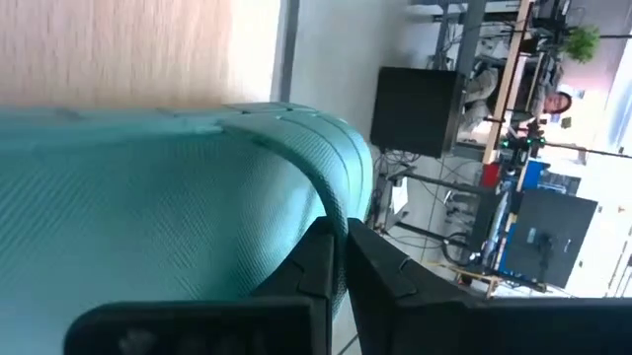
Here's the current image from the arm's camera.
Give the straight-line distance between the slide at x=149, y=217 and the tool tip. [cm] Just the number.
6.4
